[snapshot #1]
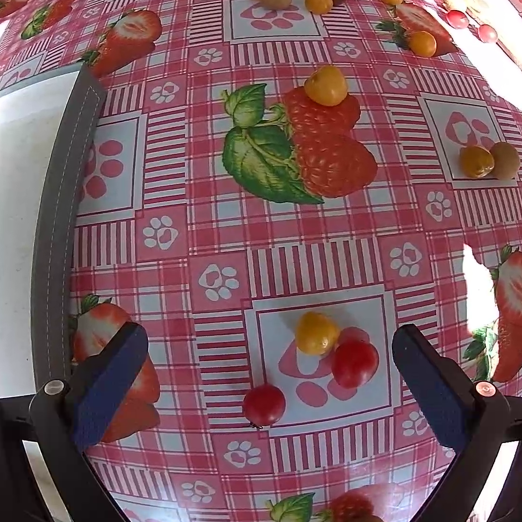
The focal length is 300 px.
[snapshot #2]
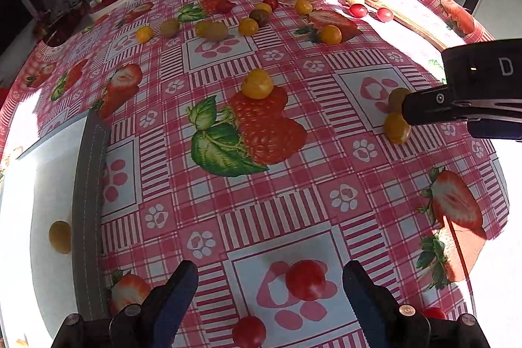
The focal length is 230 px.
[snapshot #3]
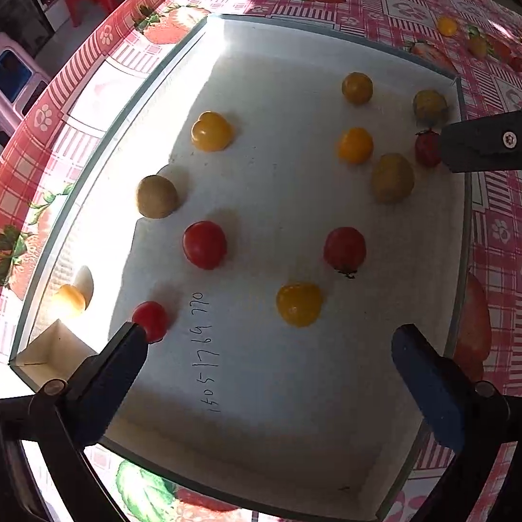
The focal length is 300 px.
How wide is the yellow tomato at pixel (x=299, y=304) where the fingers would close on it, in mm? around 22 millimetres
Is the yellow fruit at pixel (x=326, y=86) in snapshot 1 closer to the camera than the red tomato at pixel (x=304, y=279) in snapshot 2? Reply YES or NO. NO
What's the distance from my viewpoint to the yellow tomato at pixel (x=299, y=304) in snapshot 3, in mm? around 135 millimetres
